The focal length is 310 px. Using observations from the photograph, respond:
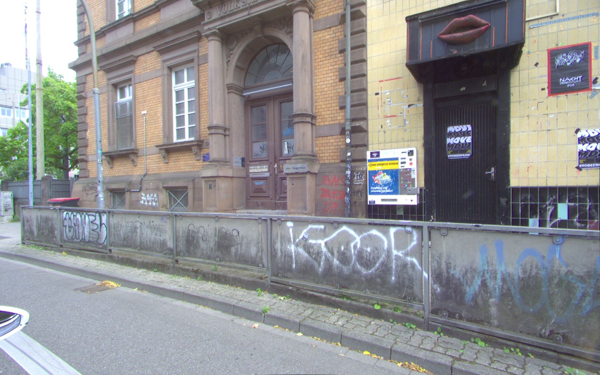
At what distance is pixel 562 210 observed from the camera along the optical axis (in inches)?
194

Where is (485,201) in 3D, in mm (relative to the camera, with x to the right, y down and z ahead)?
(3444, 152, 5713)

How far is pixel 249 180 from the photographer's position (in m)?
8.75

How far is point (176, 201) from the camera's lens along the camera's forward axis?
9398 mm

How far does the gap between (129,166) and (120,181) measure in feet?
1.94

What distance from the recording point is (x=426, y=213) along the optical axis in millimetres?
5931

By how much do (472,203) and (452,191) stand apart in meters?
0.41

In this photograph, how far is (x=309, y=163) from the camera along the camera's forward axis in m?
6.60

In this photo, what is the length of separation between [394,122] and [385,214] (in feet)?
6.00

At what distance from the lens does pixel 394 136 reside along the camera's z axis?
20.6 feet

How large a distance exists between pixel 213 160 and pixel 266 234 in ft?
14.5

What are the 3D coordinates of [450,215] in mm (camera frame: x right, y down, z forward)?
(2916, 418, 5970)

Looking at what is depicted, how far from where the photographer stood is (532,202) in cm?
511

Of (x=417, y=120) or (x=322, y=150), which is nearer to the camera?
(x=417, y=120)

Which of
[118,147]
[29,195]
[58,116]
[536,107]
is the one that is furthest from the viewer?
[58,116]

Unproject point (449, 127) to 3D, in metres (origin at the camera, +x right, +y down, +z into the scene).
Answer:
(2.89, -1.23, 5.93)

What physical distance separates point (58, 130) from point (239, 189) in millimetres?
23548

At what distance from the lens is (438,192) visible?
607cm

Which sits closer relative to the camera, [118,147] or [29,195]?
[118,147]

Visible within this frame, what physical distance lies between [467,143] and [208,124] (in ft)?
21.6

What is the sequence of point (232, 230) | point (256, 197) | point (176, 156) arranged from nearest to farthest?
point (232, 230) < point (256, 197) < point (176, 156)

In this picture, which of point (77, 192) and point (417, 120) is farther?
point (77, 192)

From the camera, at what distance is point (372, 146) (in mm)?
6491
